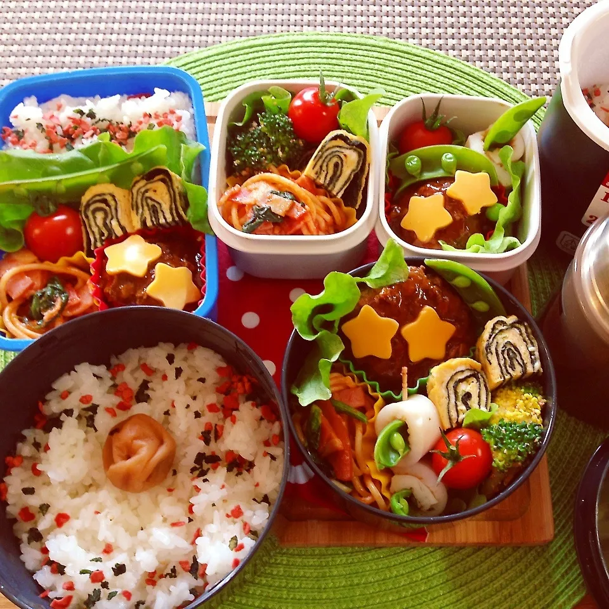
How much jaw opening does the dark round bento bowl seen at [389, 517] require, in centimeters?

12 centimeters.

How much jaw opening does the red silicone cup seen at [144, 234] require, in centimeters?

6 centimeters.

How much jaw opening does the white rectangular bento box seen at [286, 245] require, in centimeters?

8 centimeters.

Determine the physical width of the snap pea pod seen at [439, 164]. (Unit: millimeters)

16 millimeters.

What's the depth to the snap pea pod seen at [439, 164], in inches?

20 inches.

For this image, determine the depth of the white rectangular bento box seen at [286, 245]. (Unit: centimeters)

47 centimeters.

